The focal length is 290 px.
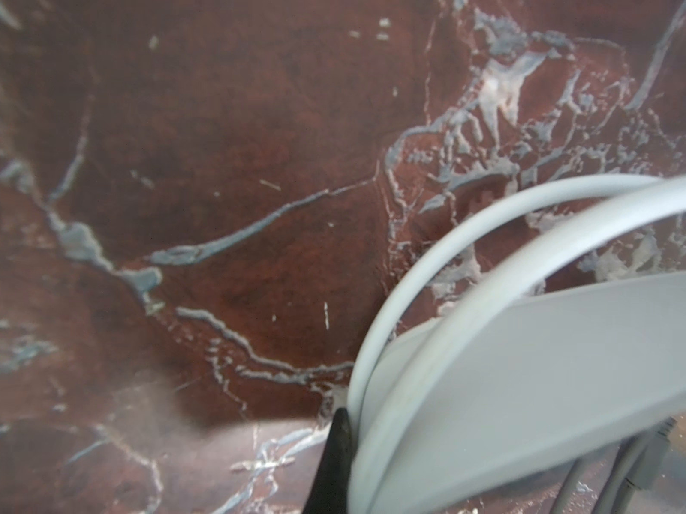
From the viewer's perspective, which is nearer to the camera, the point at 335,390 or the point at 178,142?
the point at 178,142

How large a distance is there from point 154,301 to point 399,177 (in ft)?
0.236

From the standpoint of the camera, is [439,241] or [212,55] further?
[439,241]

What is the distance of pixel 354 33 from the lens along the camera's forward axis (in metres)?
0.070

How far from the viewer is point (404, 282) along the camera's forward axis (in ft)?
0.288

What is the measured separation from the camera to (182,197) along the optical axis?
0.070 m

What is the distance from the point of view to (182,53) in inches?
2.48

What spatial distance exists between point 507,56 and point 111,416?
145mm

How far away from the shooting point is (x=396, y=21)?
0.071 meters

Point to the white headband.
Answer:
[495, 307]

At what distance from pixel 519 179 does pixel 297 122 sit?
7.4 cm

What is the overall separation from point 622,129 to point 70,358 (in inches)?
7.18

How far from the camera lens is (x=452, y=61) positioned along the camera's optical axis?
0.078m

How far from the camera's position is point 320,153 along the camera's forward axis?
7.5 cm

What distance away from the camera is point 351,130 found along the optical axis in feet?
0.249

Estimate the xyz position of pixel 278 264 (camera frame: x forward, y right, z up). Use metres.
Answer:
(0.081, -0.018, -0.002)

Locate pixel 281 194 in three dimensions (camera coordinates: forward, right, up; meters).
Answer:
(0.076, -0.016, 0.015)
